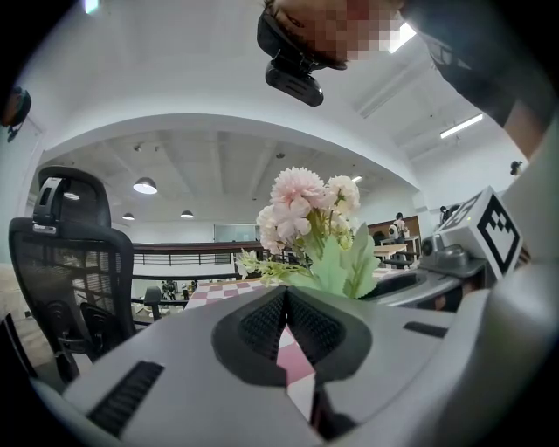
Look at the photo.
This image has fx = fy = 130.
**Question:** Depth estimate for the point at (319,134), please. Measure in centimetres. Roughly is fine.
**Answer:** 144 cm

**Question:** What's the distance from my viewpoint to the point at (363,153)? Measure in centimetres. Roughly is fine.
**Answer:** 184 cm

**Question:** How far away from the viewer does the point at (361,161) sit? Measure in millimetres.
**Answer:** 2014 mm

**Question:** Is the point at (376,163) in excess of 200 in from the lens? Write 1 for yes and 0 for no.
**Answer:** 0

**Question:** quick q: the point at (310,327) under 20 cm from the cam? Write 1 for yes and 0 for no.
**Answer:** 1

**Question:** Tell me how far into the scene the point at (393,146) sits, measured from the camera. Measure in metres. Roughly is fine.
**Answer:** 2.39 m

